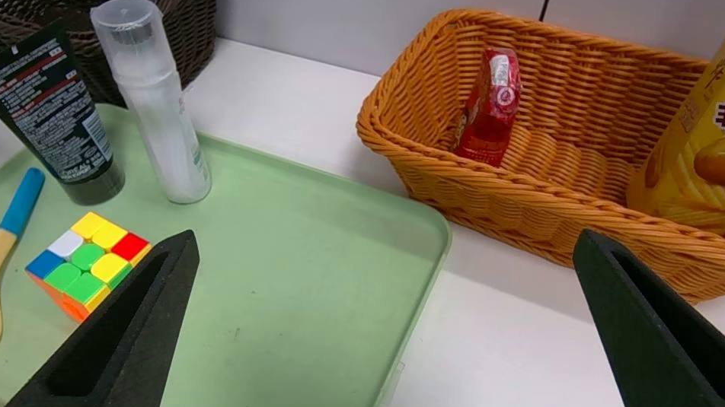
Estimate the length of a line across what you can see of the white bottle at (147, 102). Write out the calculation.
Real size: about 3.7 cm
Opposite edges: (129, 109), (181, 90)
Apparent size = sqrt((181 - 129)^2 + (109 - 90)^2) = 55 px
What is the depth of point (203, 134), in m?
0.451
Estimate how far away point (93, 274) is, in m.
0.297
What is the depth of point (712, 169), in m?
0.294
